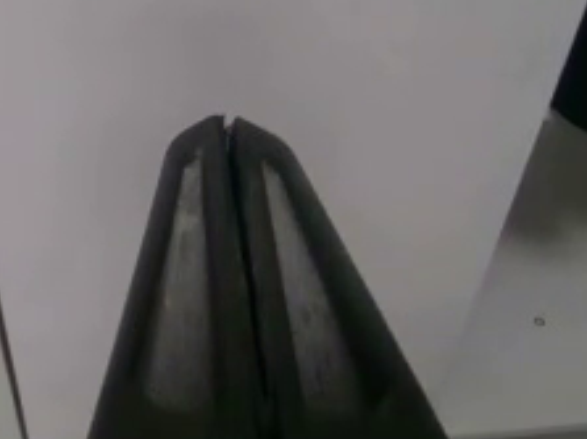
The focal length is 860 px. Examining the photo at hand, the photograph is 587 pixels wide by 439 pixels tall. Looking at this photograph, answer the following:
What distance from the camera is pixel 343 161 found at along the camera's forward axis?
1.376 feet

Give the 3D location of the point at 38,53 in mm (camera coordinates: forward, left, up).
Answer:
(336, 104, 67)

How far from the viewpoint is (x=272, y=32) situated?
0.36 meters

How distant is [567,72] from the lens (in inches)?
21.23

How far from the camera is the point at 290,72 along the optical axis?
37.5 centimetres

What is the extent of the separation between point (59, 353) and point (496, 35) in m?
0.28

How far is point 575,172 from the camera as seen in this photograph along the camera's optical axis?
0.85 metres

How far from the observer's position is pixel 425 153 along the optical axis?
430 mm

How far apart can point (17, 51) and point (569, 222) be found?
1.949 feet

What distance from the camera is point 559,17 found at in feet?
1.28

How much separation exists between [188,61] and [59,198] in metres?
0.09

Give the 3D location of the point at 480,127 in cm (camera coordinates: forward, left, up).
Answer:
(42.5, -8.6, 4.4)

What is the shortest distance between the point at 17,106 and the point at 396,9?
0.16 meters

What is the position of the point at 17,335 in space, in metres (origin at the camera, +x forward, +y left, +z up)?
(0.454, 0.151, -0.063)

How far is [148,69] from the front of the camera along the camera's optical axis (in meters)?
0.35

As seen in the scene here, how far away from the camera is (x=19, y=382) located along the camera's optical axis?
0.48 m
